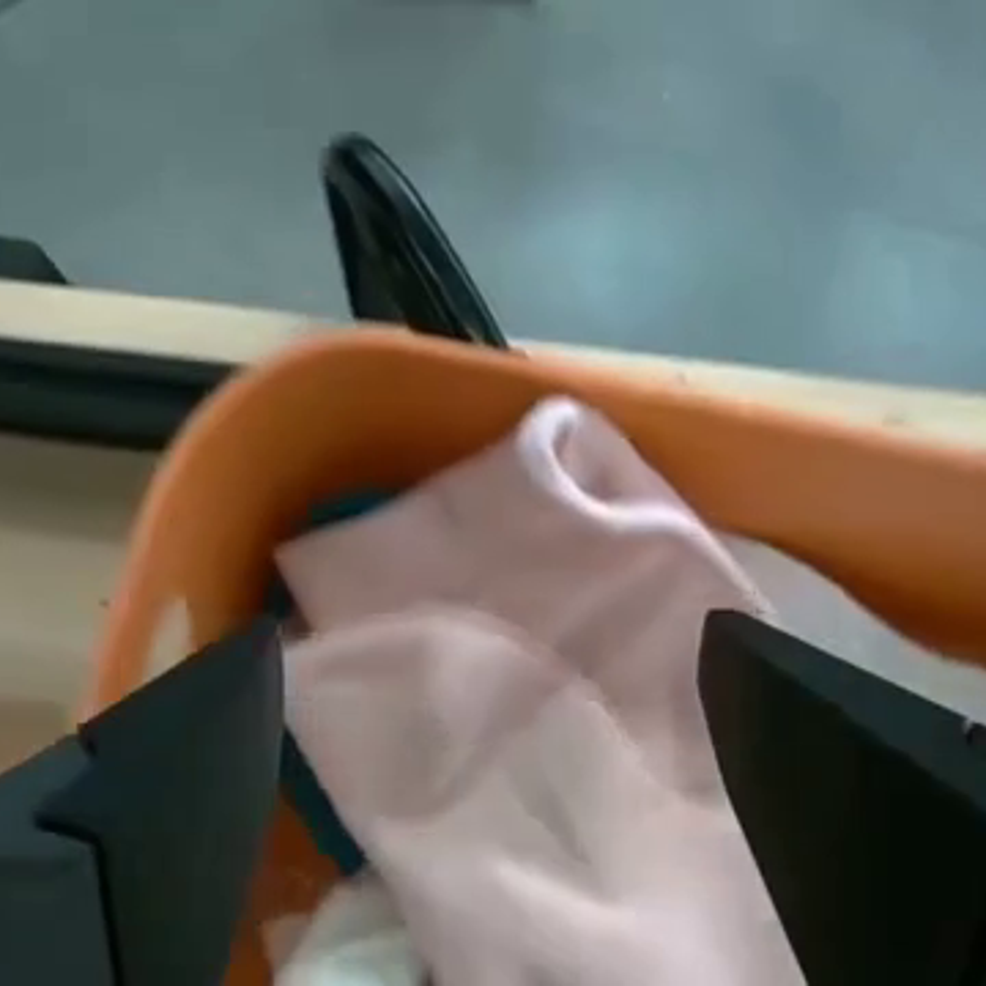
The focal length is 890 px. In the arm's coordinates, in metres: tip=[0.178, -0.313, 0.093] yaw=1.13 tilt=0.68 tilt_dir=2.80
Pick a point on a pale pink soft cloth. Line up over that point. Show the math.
Pale pink soft cloth: at (527, 658)
Where the gripper would land: (506, 679)
Gap right in the picture ≈ 0.004 m
Gap up in the picture ≈ 0.004 m
Picture right, in the arm's axes = (cos(yaw), sin(yaw)) = (cos(1.13), sin(1.13)) = (0.427, 0.904)
Picture up, in the arm's axes = (-sin(yaw), cos(yaw)) = (-0.904, 0.427)
Move = gap right · picture right + gap up · picture up = 0.004 · (0.427, 0.904) + 0.004 · (-0.904, 0.427) = (-0.002, 0.005) m
Goal = tip + move = (0.178, -0.313) + (-0.002, 0.005) = (0.176, -0.308) m
Distance to move = √((-0.002)² + 0.005²) = 0.005 m
Lined up before the move (within 0.02 m)? 0.005 < 0.02, so yes
